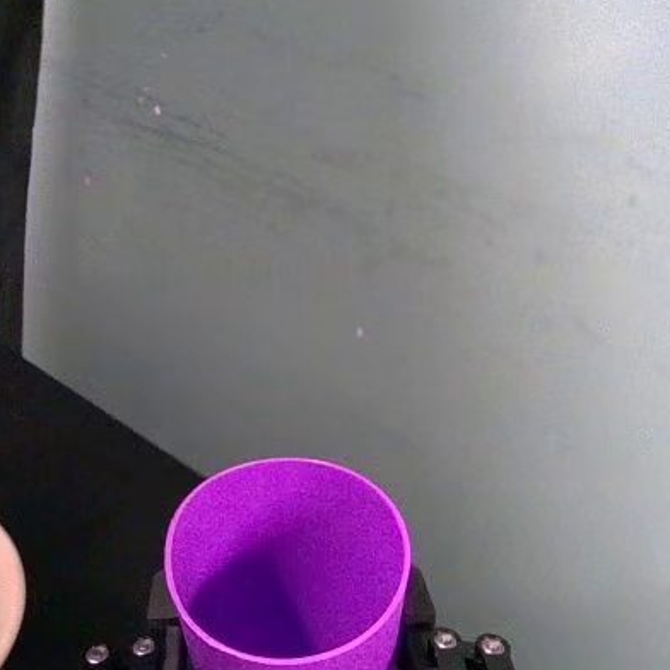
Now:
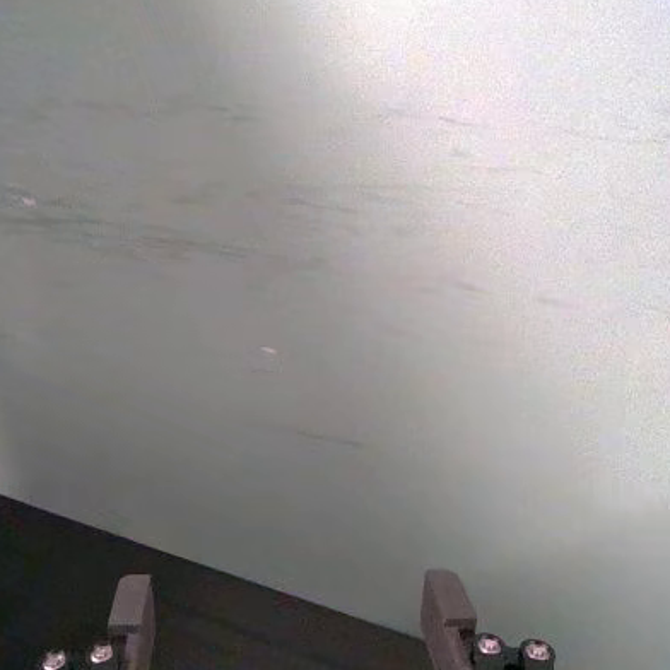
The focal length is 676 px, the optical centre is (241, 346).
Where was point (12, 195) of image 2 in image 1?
[142, 99]
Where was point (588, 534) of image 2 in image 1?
[620, 603]
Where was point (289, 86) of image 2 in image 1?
[477, 77]
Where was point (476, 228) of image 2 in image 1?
[620, 277]
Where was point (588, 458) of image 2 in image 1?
[649, 533]
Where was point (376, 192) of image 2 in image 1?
[529, 211]
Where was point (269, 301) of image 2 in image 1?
[376, 284]
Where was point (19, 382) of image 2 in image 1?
[87, 285]
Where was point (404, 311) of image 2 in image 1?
[513, 337]
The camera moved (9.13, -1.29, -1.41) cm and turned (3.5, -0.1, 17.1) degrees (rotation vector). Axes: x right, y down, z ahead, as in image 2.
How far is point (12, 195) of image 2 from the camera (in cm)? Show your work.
In image 1: (142, 99)
Lens distortion: small
Corrected for the turn = (142, 99) rotated by (-3.5, 0.1, -17.1) degrees = (84, 183)
Disparity in x = 84 - 12 = 72 px
Pixels from centre = 84 - 241 = -157 px
Depth = (focal length * move right - pixels from centre * move ahead) / disparity = (676 * 9.13 - (-157) * (-1.41)) / 72 = (6171.88 - 221.37) / 72 = 5950.51 / 72 = 82.6 cm
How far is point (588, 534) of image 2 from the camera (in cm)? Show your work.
In image 1: (620, 603)
Lens distortion: small
Corrected for the turn = (620, 603) rotated by (-3.5, 0.1, -17.1) degrees = (695, 524)
Disparity in x = 695 - 588 = 107 px
Pixels from centre = 695 - 241 = 454 px
Depth = (focal length * move right - pixels from centre * move ahead) / disparity = (676 * 9.13 - 454 * (-1.41)) / 107 = (6171.88 - (-640.14)) / 107 = 6812.02 / 107 = 63.7 cm
